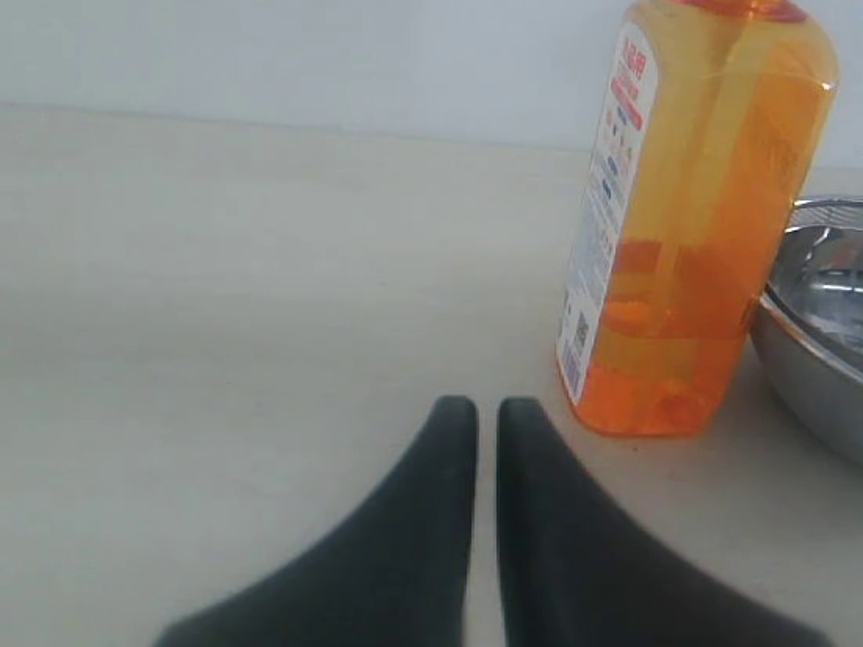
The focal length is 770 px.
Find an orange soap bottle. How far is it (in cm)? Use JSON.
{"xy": [689, 199], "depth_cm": 31.8}
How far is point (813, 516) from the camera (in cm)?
35.6
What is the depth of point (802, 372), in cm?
34.8
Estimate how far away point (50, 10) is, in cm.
59.1
